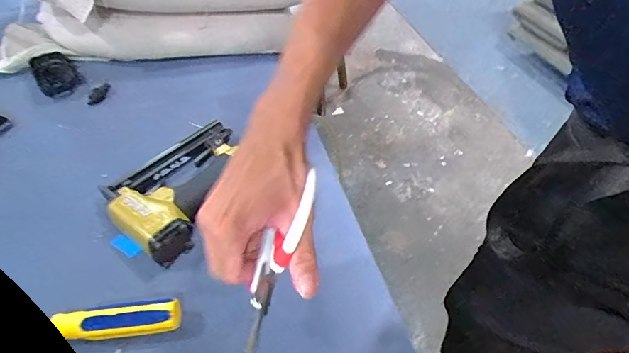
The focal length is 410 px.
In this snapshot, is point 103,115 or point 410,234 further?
point 410,234

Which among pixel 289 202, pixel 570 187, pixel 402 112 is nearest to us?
pixel 289 202

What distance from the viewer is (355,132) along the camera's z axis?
180.2cm

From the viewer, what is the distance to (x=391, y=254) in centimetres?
138.3

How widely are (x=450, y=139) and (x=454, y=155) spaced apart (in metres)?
0.101

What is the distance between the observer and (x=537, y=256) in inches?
15.17

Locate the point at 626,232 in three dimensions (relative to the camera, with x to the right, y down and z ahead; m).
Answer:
(0.252, 0.046, 0.335)

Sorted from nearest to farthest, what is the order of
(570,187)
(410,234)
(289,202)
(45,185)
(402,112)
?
(289,202) → (570,187) → (45,185) → (410,234) → (402,112)

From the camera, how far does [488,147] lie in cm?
172.4

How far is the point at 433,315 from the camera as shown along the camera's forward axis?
1.199 m

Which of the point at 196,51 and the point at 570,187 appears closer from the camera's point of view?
the point at 570,187

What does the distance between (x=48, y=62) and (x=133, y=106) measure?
19.9cm

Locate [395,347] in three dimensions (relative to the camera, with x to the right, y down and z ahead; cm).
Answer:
(7.6, 16.2, 39.3)

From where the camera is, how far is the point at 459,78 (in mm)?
2159

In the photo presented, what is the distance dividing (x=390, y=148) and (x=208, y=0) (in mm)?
1180

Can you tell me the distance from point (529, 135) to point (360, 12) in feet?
5.436

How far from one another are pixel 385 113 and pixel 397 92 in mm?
186

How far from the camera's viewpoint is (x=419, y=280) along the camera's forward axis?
129.5cm

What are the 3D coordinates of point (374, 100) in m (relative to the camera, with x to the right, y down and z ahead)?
(0.283, -0.360, 1.955)

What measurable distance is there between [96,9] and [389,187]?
1.169m

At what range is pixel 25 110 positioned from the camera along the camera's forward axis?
637 millimetres

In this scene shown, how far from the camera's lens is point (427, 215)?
149.6 cm

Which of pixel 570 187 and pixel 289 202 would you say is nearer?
pixel 289 202
